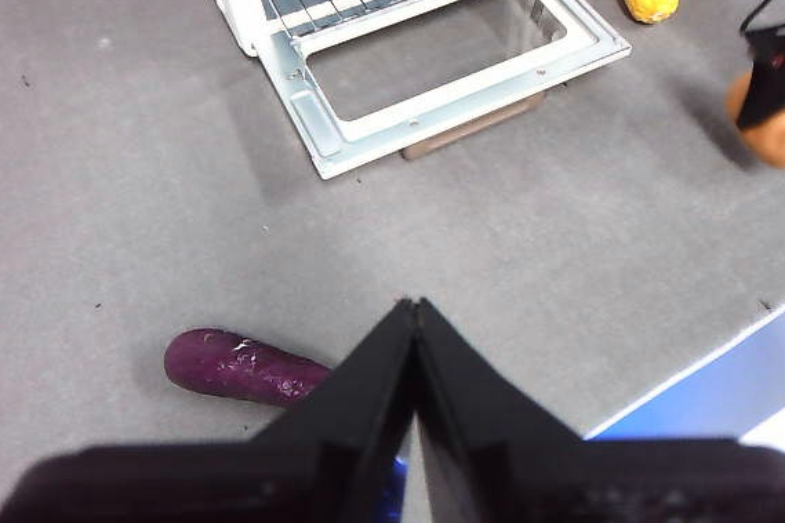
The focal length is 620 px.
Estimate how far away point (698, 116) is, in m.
0.565
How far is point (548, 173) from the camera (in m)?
0.534
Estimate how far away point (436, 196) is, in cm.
52.1
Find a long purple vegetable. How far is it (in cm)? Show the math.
Location: (236, 366)
Endpoints: (238, 399), (251, 340)
Size in pixels = √((251 − 238)² + (399 − 340)²) = 60 px
Physical size ≈ 3.8 cm
Distance from the camera = focal length × physical size / size in pixels = 620 × 3.8 / 60 = 39.3 cm
